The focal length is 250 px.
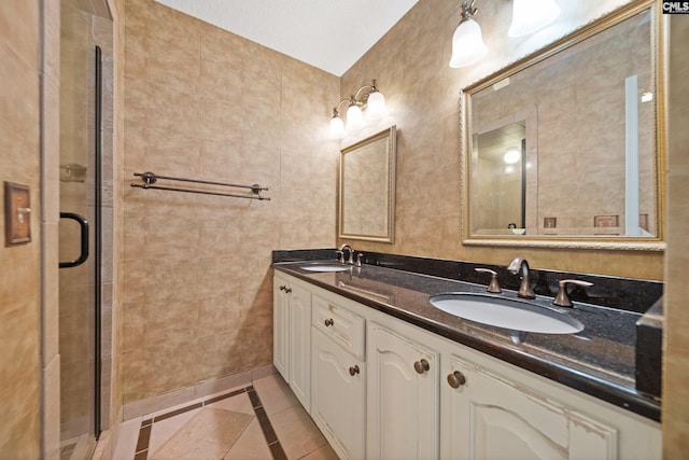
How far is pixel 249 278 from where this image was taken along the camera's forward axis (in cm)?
180

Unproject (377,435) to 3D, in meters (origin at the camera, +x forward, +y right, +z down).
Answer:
(0.90, 0.12, 0.74)

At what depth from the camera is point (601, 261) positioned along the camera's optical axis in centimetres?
85

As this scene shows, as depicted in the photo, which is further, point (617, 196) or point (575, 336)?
point (617, 196)

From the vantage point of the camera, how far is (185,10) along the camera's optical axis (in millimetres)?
1552

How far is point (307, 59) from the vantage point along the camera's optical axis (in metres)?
1.98

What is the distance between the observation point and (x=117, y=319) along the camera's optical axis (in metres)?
1.32

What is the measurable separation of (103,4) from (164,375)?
6.33 ft

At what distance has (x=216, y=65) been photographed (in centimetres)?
168

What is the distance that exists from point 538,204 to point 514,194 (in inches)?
4.0

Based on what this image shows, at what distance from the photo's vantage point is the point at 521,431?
53cm

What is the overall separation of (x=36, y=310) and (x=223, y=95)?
1.60 meters

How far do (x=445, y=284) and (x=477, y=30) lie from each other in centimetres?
115

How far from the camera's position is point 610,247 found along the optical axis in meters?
0.82

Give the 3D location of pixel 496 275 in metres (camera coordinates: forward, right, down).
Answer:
(1.06, 0.64, 0.19)

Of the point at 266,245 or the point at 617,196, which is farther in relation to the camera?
the point at 266,245

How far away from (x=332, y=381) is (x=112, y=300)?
112cm

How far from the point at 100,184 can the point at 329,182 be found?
1.42 metres

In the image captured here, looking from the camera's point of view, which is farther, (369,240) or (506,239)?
(369,240)

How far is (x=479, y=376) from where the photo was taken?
0.61 metres

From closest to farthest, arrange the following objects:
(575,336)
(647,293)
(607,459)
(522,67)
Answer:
(607,459) < (575,336) < (647,293) < (522,67)

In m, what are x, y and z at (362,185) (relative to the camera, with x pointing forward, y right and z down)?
(1.93, 0.14, -0.34)

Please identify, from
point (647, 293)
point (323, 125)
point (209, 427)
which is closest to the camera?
point (647, 293)
